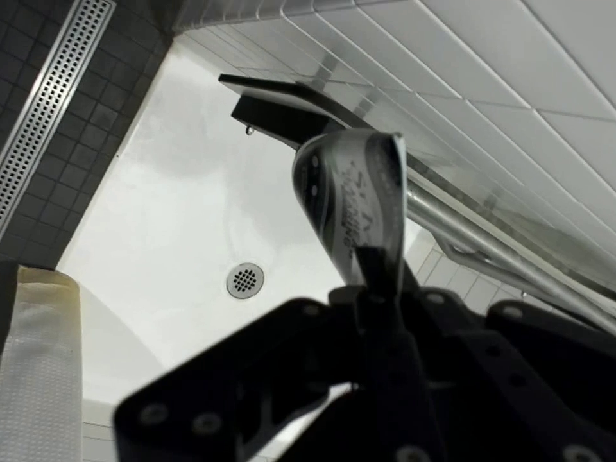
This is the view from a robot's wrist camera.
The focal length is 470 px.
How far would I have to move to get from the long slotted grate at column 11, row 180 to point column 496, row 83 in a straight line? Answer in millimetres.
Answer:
approx. 1060 mm
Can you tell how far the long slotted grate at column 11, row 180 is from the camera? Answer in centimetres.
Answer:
approx. 104.3 cm
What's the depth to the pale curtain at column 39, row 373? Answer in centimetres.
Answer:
approx. 79.8 cm
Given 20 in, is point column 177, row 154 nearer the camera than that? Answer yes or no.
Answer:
no
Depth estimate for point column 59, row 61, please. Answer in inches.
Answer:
approx. 40.0 in
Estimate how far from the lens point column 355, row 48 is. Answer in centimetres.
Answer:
approx. 46.6 cm
